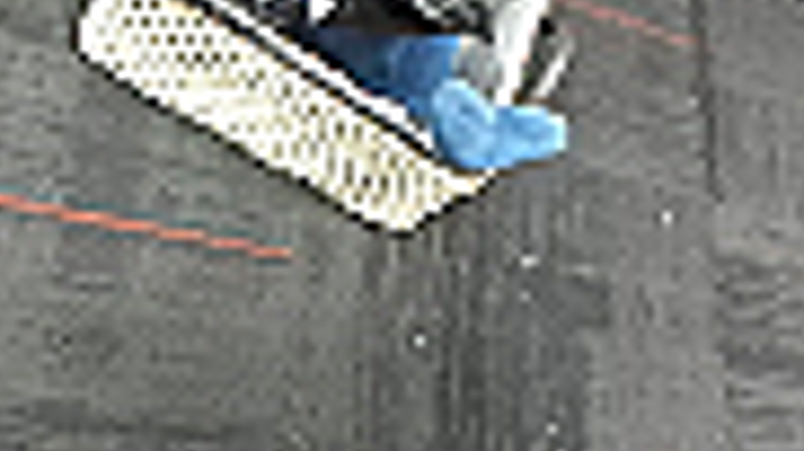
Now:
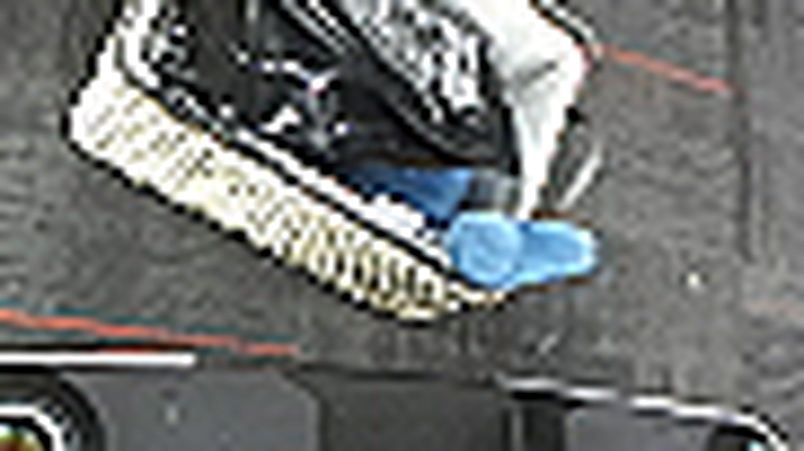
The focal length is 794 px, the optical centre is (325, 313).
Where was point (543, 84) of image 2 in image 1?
[518, 3]
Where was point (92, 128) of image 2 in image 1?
[101, 29]
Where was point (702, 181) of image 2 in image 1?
[670, 126]
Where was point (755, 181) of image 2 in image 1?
[721, 129]
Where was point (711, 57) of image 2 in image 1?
[674, 14]
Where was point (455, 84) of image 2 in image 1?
out of view
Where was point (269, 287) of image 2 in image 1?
[265, 194]
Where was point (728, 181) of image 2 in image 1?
[696, 127]
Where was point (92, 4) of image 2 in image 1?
out of view
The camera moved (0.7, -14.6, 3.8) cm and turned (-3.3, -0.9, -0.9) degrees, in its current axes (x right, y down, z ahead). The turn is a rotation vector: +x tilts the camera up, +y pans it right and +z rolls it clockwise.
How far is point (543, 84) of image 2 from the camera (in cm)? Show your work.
Same point in image 1: (518, 3)
Lens distortion: small
Without the rotation = (518, 3) rotated by (3.3, 0.9, 0.9) degrees = (542, -49)
Parallax in y = -49 − 84 = -133 px
Pixels from centre = -49 − 313 = -362 px
Depth = (focal length × move down − pixels from centre × move ahead) / parallax = (794 × (-14.6) − (-362) × 3.8) / (-133) = (-11592.4 − (-1375.6)) / (-133) = -10216.8 / (-133) = 76.8 cm
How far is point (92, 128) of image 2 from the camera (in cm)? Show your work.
Same point in image 1: (101, 29)
Lens distortion: small
Without the rotation = (101, 29) rotated by (3.3, 0.9, 0.9) degrees = (114, -26)
Parallax in y = -26 − 128 = -154 px
Pixels from centre = -26 − 313 = -339 px
Depth = (focal length × move down − pixels from centre × move ahead) / parallax = (794 × (-14.6) − (-339) × 3.8) / (-154) = (-11592.4 − (-1288.2)) / (-154) = -10304.2 / (-154) = 66.9 cm
